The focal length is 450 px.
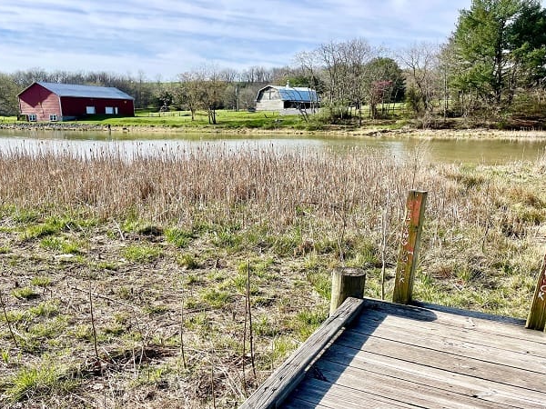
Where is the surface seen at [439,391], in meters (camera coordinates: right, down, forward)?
(0.91, 1.02, 2.53)

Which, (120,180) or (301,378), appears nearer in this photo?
(301,378)

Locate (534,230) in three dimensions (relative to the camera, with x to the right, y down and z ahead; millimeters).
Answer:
(4066, 404, 7290)

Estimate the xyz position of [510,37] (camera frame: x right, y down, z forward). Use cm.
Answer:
(1889, -1329, 3713)

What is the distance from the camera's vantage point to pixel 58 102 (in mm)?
51828

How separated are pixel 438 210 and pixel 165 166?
587 cm

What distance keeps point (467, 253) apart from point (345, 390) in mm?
4197

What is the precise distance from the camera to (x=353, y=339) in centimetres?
309

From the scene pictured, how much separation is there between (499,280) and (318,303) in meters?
2.27

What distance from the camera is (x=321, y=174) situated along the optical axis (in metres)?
9.93

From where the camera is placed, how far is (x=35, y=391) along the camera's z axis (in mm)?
3147

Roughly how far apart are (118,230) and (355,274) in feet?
15.2

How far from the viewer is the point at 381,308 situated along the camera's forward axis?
358 cm

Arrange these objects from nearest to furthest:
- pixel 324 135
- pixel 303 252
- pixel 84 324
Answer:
pixel 84 324, pixel 303 252, pixel 324 135

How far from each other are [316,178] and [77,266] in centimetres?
532

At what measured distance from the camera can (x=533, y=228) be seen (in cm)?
734

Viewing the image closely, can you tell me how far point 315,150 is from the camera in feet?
45.9

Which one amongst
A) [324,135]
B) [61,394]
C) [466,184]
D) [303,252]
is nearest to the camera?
[61,394]

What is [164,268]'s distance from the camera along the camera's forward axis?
5.71 meters

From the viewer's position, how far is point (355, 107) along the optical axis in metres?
50.5

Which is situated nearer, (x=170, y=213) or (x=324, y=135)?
(x=170, y=213)

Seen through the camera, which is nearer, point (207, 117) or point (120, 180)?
point (120, 180)

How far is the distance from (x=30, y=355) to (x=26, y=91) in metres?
60.6
